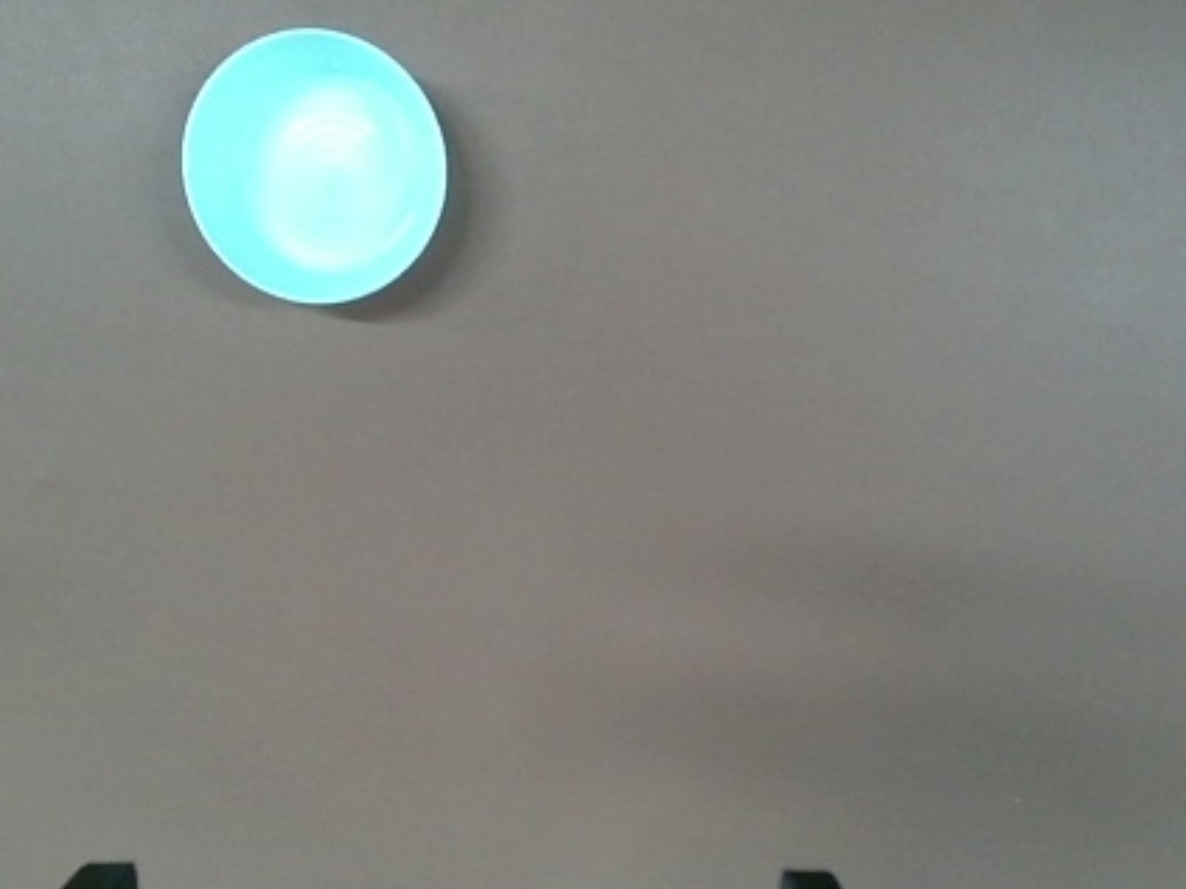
So how far away from us is the blue bowl near <312, 166> in this picture, in inches?

approx. 20.7 inches

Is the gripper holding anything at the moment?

No, nothing can be seen between the gripper's dark fingertips.

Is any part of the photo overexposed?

Yes, the brightest object's middle

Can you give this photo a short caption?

A turquoise bowl on a plain grey surface

Not the length, the width: how wide is the blue bowl near <312, 166>, in inches?

approx. 4.8 inches

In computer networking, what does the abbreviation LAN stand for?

Local area network

